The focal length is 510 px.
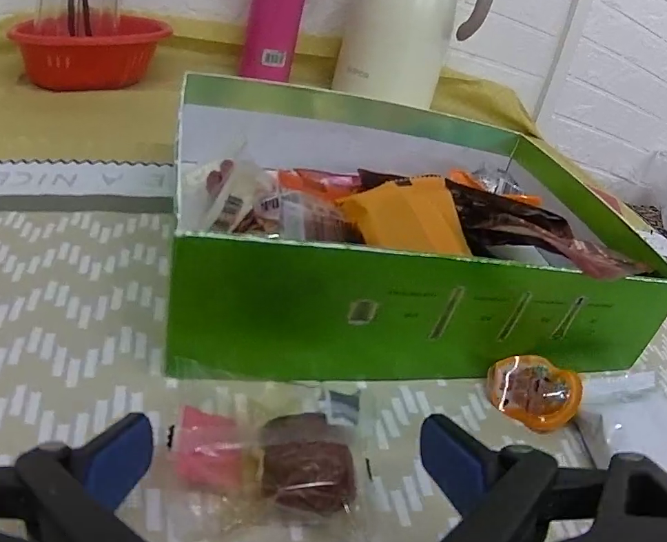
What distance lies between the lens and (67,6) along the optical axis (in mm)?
436

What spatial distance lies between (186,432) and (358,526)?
6.9 centimetres

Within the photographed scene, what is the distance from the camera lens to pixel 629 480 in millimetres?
79

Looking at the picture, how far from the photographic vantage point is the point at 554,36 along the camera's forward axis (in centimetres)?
73.0

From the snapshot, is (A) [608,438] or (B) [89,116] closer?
(A) [608,438]

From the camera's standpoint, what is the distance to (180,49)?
0.60 metres

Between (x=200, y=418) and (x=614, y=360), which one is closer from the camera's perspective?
(x=200, y=418)

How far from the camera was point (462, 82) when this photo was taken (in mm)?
721

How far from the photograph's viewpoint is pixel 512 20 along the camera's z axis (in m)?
0.70

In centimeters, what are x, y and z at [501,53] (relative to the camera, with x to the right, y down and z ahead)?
(26.8, -34.3, 73.0)

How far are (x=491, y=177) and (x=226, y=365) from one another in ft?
1.01

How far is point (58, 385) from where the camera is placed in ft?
0.59

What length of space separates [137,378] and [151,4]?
21.91 inches

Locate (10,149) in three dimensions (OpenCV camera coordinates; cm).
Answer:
(-24.2, -9.6, 32.6)

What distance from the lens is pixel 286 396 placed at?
0.21m

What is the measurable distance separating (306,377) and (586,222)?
9.48 inches

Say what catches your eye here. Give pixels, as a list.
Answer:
- clear snack packet [269,469]

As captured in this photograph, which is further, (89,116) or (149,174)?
(89,116)
